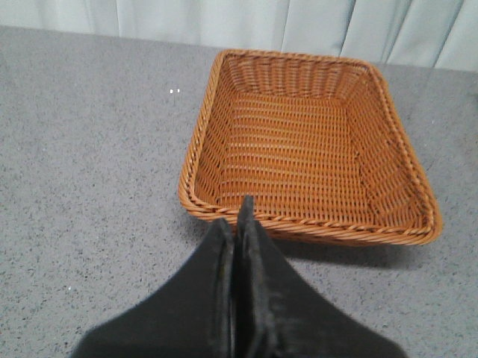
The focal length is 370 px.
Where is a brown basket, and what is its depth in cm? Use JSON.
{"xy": [299, 132], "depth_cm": 50.7}
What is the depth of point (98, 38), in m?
0.71
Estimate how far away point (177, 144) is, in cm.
48.9
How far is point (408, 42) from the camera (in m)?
0.70
